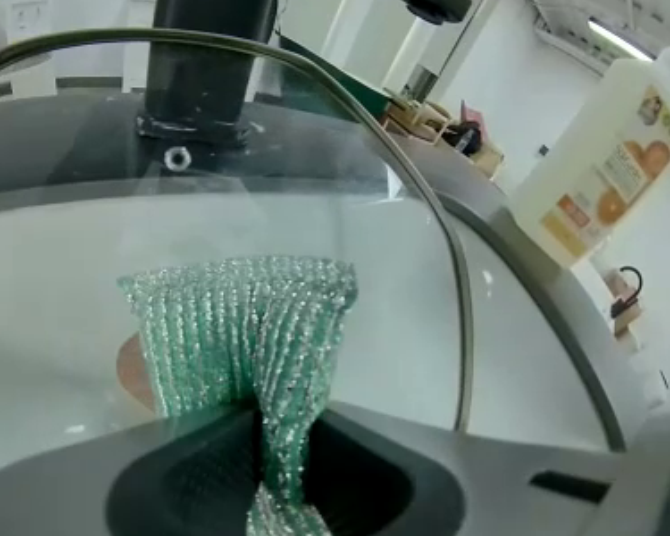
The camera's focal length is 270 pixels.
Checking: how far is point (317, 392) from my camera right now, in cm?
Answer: 9.2 cm
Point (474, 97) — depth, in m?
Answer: 3.375 m
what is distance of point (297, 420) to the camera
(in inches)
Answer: 3.5 in
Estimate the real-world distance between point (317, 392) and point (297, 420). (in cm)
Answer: 1.3 cm
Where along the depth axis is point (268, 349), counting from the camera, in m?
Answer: 0.092 m
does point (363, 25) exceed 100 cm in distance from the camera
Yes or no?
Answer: yes
